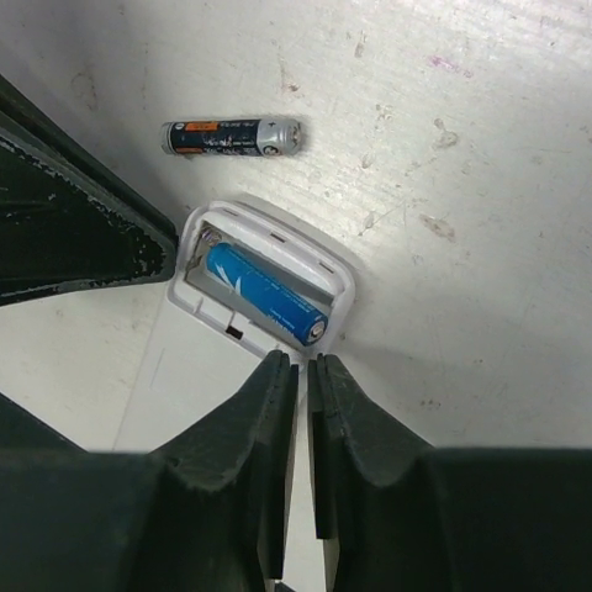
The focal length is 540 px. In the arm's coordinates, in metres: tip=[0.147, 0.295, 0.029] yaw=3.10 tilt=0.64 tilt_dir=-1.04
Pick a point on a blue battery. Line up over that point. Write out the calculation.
Blue battery: pixel (263, 290)
Where the gripper would land: (312, 348)
Offset right in the picture ≈ -0.014 m
Offset up in the picture ≈ 0.017 m
Picture right, in the arm's axes = (cos(yaw), sin(yaw)) = (cos(3.10), sin(3.10)) = (-0.999, 0.042)
Picture up, in the arm's axes = (-sin(yaw), cos(yaw)) = (-0.042, -0.999)
Move = offset right × picture right + offset up × picture up = -0.014 × (-0.999, 0.042) + 0.017 × (-0.042, -0.999) = (0.013, -0.018) m
Goal = tip + move = (0.147, 0.295) + (0.013, -0.018) = (0.160, 0.277) m
Distance to move = √(0.013² + (-0.018)²) = 0.022 m
Already lined up (within 0.02 m)? 0.022 ≥ 0.02, so no
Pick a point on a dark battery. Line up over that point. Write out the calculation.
Dark battery: pixel (267, 136)
Where the gripper would land: (312, 348)
Offset right in the picture ≈ -0.015 m
Offset up in the picture ≈ 0.059 m
Picture right, in the arm's axes = (cos(yaw), sin(yaw)) = (cos(3.10), sin(3.10)) = (-0.999, 0.042)
Picture up, in the arm's axes = (-sin(yaw), cos(yaw)) = (-0.042, -0.999)
Move = offset right × picture right + offset up × picture up = -0.015 × (-0.999, 0.042) + 0.059 × (-0.042, -0.999) = (0.013, -0.060) m
Goal = tip + move = (0.147, 0.295) + (0.013, -0.060) = (0.160, 0.235) m
Distance to move = √(0.013² + (-0.060)²) = 0.061 m
Already lined up (within 0.02 m)? 0.061 ≥ 0.02, so no
